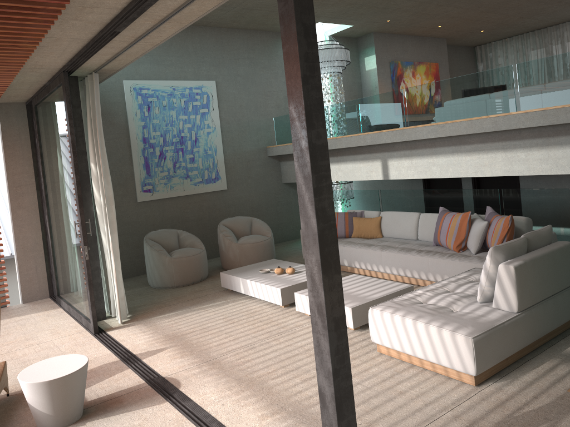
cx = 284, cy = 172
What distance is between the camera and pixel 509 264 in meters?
3.72

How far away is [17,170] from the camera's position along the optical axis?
7.26 meters

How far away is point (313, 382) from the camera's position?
3.75 m

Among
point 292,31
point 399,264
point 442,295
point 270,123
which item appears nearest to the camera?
point 292,31

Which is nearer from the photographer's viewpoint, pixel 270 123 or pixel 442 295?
pixel 442 295

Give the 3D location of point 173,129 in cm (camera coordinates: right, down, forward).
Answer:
(-197, -75, 868)

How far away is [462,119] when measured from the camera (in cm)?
623

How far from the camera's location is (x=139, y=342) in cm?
504

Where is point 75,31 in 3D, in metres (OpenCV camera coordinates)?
(-1.73, -1.17, 4.07)

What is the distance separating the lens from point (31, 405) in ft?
11.3

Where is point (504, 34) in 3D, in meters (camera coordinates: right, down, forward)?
(5.74, -3.61, 12.88)

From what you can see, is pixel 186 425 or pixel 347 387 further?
pixel 186 425

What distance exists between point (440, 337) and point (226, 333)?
2.31 meters

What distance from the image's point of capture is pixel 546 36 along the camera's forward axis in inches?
494

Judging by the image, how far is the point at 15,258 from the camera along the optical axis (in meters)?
7.34

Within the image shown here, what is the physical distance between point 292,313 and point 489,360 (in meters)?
2.42

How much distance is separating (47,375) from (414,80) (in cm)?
1024

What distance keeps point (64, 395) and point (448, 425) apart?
2.59 meters

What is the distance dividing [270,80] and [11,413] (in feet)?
24.4

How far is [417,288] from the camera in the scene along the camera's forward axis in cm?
589

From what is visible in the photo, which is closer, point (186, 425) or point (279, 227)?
point (186, 425)

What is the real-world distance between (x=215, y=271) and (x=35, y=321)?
269 cm

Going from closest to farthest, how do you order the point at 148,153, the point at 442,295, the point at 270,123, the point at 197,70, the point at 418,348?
the point at 418,348 < the point at 442,295 < the point at 148,153 < the point at 197,70 < the point at 270,123
